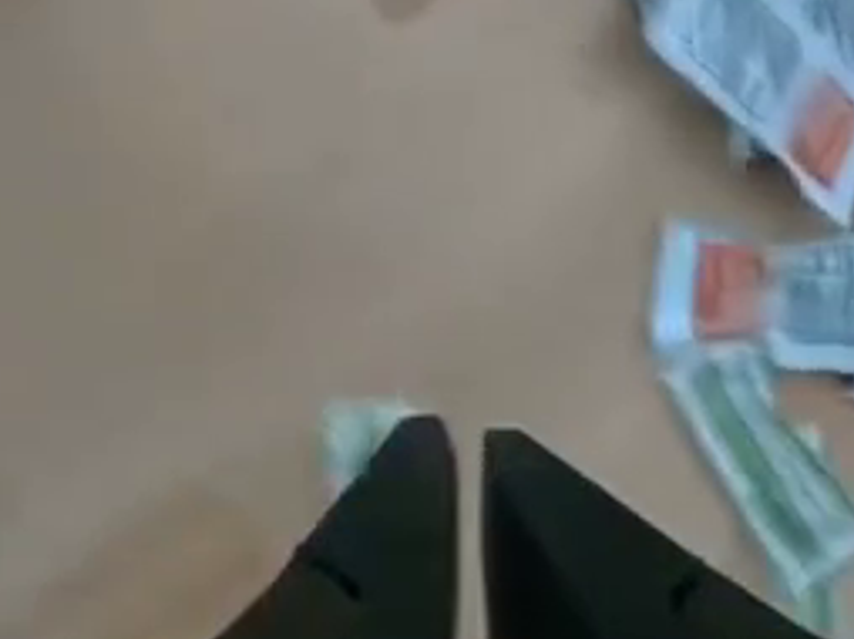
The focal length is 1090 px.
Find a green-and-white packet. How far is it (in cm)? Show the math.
Location: (808, 522)
Endpoints: (723, 488), (798, 438)
Apparent size = √((798 − 723)² + (488 − 438)²) = 90 px
Physical size ≈ 2.1 cm
Depth = focal length × physical size ÷ apparent size = 1090 × 2.1 ÷ 90 = 25.4 cm
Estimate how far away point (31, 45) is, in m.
0.20
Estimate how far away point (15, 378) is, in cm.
20.8
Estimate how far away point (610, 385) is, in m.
0.23
